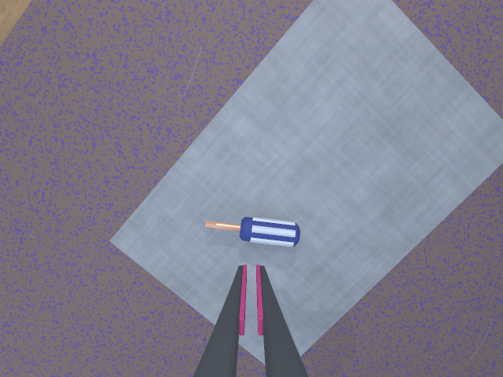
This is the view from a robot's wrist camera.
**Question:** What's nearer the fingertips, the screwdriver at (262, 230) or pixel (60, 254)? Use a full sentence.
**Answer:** Between the screwdriver at (262, 230) and pixel (60, 254), the end effector is closest to the screwdriver at (262, 230).

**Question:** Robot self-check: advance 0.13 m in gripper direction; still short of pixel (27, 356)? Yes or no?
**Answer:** no

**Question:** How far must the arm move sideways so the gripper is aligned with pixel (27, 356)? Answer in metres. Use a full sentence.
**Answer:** The sideways correction needed to align the end effector with pixel (27, 356) is 0.234 m to the left.

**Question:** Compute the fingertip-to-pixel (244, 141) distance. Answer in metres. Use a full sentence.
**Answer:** Measured at the fingertips, my distance to pixel (244, 141) is 0.118 m.

